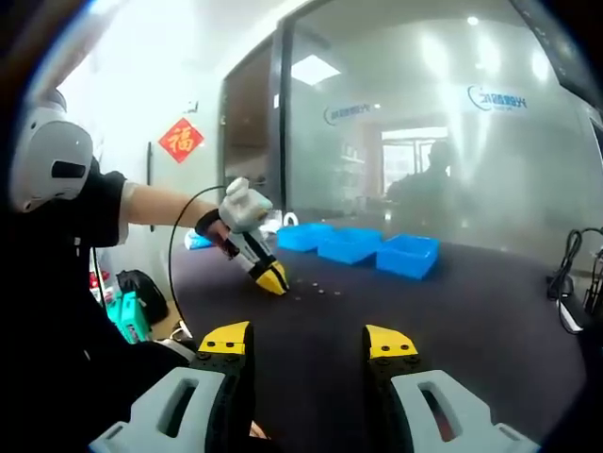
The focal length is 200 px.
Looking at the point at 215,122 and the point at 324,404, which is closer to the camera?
the point at 324,404

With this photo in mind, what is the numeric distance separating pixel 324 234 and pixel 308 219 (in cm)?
41.0

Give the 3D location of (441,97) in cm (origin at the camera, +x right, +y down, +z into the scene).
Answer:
(45.3, -47.5, 46.9)

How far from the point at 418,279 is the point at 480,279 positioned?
148 mm

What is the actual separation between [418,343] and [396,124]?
28.13 inches

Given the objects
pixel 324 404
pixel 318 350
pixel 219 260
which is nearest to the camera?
pixel 324 404

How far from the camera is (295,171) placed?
102.3cm

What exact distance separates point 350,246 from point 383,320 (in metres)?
0.222

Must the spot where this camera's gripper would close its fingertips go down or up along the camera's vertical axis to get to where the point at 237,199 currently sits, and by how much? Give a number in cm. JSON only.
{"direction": "up", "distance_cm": 10.7}

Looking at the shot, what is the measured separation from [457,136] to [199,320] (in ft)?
2.695

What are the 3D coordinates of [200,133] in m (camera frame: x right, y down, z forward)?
(-1.029, -0.916, 1.464)

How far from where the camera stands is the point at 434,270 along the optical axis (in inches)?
14.87

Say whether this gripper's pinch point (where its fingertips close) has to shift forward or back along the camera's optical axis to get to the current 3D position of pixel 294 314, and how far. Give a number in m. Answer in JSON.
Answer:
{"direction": "forward", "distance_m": 0.137}

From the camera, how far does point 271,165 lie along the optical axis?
1.061m

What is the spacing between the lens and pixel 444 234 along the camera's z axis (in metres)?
0.584

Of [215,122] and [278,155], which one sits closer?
[278,155]

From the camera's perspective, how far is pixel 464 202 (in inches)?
20.19

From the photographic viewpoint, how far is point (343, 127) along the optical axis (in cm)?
77.2

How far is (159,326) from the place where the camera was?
1.074 metres

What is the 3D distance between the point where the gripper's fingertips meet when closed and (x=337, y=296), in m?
0.193

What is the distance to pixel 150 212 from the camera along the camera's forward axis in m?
0.265

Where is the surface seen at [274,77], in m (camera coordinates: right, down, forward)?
(-0.228, -0.943, 0.930)

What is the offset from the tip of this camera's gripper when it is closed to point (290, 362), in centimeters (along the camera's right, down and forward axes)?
(-3.3, 7.8, 4.7)

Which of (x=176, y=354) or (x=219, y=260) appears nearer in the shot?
(x=176, y=354)

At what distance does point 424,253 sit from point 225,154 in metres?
1.832

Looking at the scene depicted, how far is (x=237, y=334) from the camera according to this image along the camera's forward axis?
85 millimetres

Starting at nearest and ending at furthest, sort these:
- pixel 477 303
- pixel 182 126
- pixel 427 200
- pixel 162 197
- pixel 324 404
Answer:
pixel 324 404 → pixel 477 303 → pixel 162 197 → pixel 427 200 → pixel 182 126
